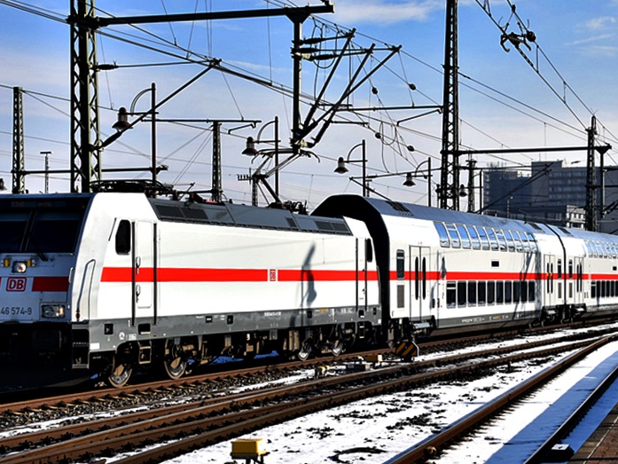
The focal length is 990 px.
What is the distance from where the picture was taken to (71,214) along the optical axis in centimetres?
1758

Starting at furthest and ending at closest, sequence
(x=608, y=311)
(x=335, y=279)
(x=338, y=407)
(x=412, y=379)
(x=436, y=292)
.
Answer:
(x=608, y=311)
(x=436, y=292)
(x=335, y=279)
(x=412, y=379)
(x=338, y=407)

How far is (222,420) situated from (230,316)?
22.5 ft

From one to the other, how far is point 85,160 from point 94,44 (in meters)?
2.27

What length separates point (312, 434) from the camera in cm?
1396

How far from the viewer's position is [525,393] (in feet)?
61.4

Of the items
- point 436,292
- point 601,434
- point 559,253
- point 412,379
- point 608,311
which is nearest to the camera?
point 601,434

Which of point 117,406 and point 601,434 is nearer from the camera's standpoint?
point 601,434

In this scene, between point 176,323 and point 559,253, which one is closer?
point 176,323

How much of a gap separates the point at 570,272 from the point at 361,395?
26.9m

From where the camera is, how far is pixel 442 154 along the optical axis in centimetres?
3648

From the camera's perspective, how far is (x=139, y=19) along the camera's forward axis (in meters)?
19.2

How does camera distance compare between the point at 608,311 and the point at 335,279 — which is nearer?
the point at 335,279

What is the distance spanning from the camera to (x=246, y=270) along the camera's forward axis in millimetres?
21769

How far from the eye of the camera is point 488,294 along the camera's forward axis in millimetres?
34132

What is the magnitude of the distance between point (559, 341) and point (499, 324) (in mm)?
2766

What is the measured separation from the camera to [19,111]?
41.5 meters

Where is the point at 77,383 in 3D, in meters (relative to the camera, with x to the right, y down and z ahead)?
(-4.14, 2.71, 17.72)

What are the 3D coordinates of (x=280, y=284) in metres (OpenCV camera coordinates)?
(-0.66, 1.22, 23.13)

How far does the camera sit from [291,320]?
23.7m

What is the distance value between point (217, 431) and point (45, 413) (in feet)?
13.0

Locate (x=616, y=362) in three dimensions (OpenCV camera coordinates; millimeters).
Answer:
(8066, 3417, 25744)

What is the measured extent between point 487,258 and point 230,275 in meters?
15.0
